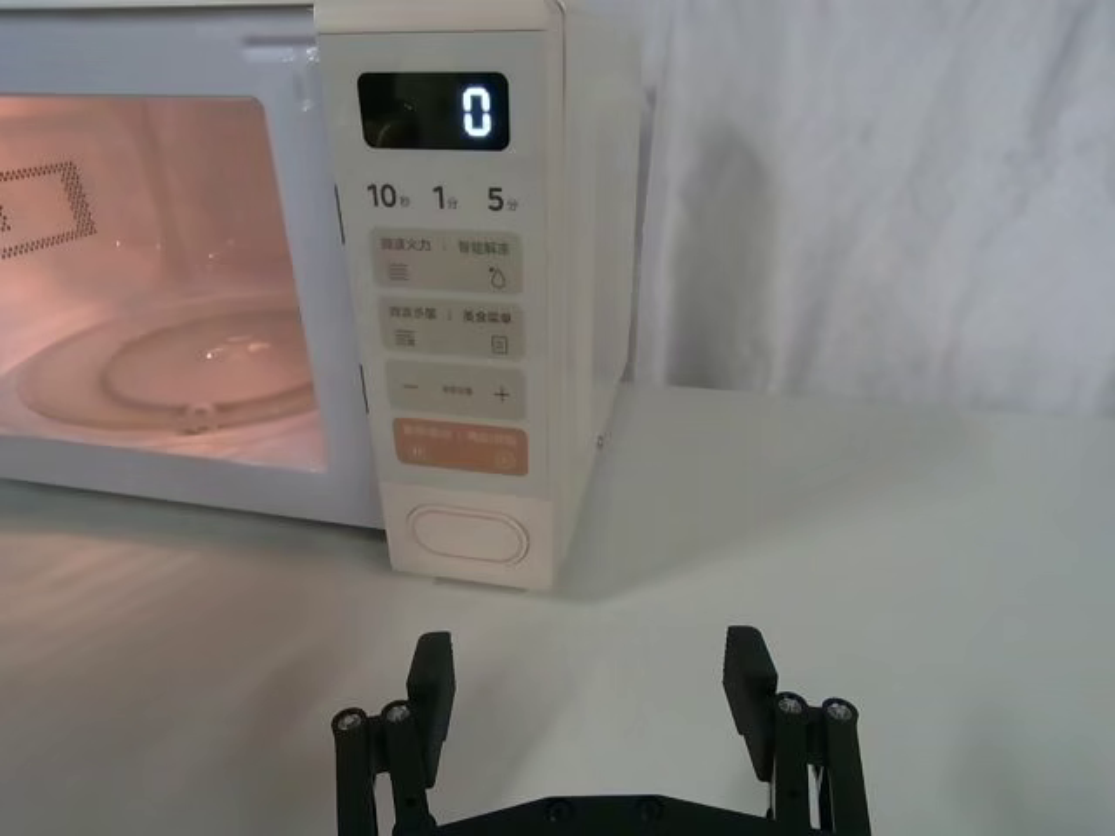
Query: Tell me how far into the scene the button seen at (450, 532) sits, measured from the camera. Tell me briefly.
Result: 32cm.
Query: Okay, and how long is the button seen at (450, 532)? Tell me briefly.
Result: Roughly 6cm at its longest.
